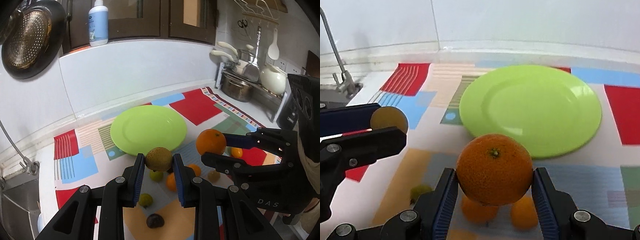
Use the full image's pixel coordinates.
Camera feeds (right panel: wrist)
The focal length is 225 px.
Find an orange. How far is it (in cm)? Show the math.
Pixel: (494, 169)
Opposite edges: (455, 170), (532, 170)
Size in pixels = 532 − 455 = 77 px
True size ≈ 3.8 cm
Distance = focal length × true size ÷ size in pixels = 225 × 3.8 ÷ 77 = 11.1 cm
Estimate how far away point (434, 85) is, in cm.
42.5
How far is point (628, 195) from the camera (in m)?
0.222
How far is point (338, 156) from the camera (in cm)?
8.4
